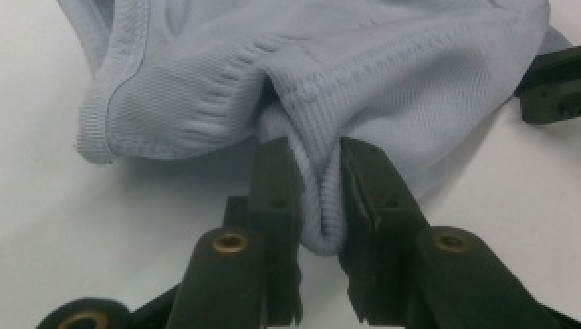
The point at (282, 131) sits 11 centimetres from the camera.
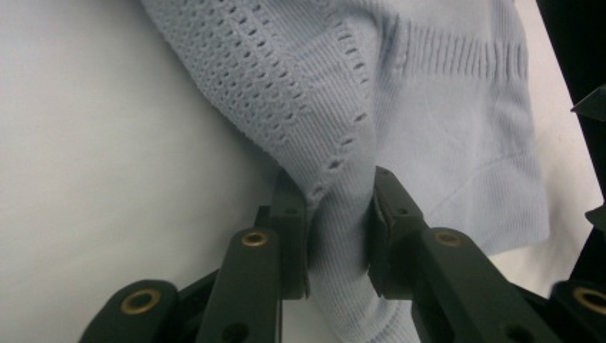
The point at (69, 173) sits 9 centimetres from the camera.
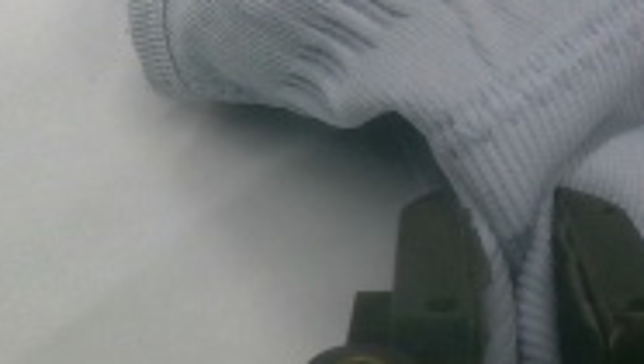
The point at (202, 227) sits 16 centimetres from the camera.
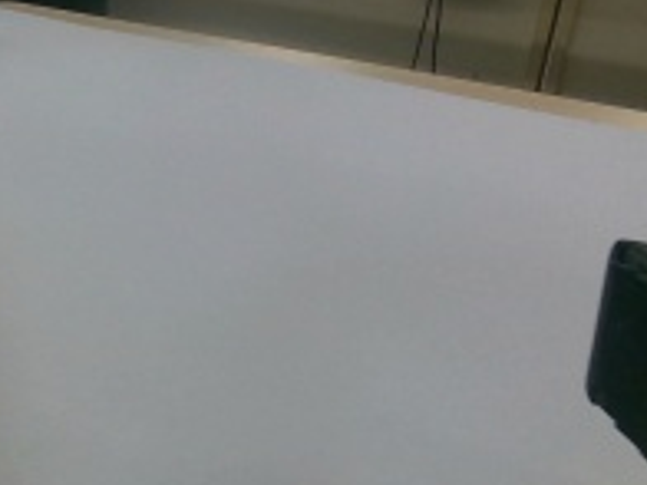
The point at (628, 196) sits 36 centimetres from the camera.
